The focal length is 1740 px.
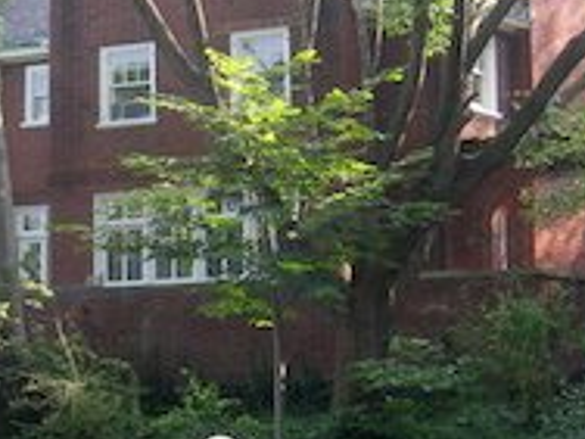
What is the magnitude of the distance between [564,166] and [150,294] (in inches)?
242

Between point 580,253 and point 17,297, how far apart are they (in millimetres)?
13872

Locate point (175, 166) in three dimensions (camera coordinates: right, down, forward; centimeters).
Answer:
(-122, -55, 1819)

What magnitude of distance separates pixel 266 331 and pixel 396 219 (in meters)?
6.11

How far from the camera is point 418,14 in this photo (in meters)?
20.8

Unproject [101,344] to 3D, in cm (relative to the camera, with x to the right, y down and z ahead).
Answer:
(-280, 182, 2531)

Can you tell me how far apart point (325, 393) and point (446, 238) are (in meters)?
6.70

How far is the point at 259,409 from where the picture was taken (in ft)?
79.7

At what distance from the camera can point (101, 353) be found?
82.8ft

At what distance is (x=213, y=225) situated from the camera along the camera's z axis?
1838 centimetres

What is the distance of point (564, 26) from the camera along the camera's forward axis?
1319 inches

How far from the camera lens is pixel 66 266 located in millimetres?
31743

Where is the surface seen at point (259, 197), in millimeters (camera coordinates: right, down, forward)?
(-349, -230, 18447)

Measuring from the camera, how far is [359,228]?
18.9 metres

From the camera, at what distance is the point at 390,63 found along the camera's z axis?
30.5m

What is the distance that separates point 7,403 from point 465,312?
6.26 m

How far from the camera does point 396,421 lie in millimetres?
18831

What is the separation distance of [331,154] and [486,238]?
12.3 metres
